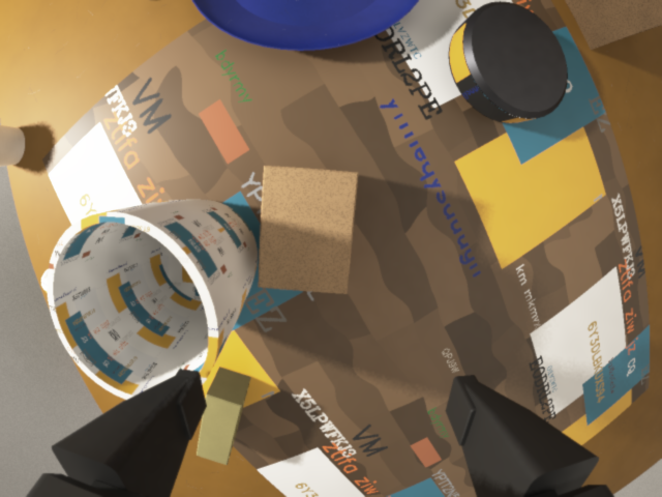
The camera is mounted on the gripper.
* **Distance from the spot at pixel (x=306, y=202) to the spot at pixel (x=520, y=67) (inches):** 6.4 inches
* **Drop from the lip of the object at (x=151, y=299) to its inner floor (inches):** 4.4 inches
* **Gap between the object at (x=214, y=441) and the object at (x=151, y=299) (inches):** 1.9 inches
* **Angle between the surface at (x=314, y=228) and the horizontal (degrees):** 0 degrees
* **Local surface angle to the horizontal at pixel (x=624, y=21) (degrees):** 90 degrees
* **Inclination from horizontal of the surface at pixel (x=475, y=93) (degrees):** 90 degrees
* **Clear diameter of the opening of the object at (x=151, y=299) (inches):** 3.1 inches
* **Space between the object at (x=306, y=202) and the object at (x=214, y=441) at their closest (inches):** 3.8 inches
